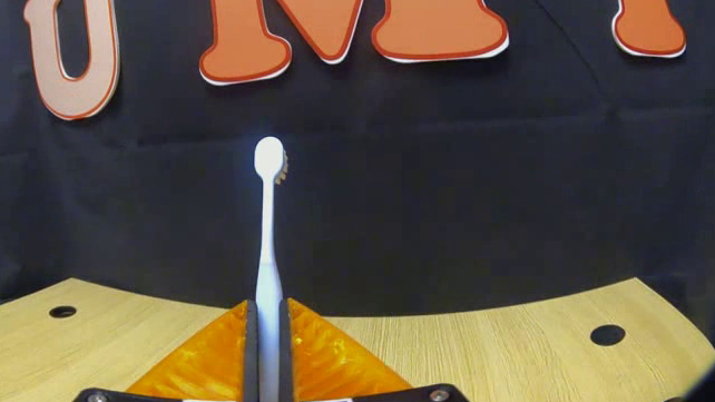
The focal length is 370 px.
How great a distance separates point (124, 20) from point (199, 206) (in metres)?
0.33

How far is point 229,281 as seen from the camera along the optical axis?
0.51 meters

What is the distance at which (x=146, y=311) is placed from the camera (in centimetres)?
50.4

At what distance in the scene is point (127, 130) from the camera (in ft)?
1.38

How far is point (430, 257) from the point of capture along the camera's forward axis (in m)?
0.45

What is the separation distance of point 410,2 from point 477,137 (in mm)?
178

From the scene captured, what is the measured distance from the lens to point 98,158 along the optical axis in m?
0.45

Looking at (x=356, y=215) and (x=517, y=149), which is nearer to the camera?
(x=517, y=149)

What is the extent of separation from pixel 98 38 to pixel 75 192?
1.038 feet

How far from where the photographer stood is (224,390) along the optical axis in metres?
0.08

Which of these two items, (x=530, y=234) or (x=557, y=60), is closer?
(x=557, y=60)

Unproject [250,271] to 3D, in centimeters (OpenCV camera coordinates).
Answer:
(-15.0, 11.9, 49.1)

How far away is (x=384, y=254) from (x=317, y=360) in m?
0.35

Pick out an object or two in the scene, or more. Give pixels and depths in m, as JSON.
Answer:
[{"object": "toothbrush", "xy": [268, 264], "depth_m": 0.154}]

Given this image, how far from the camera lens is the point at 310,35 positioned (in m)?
0.34

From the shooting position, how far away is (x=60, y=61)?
384mm

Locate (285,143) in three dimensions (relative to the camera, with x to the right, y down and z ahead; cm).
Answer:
(-8.3, -7.6, 40.4)
